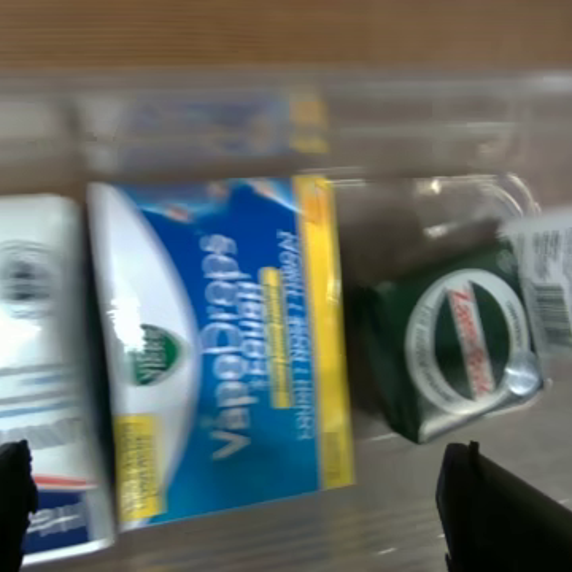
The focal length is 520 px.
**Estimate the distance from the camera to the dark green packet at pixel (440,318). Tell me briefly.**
Close to 0.191 m.

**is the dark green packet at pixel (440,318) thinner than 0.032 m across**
no

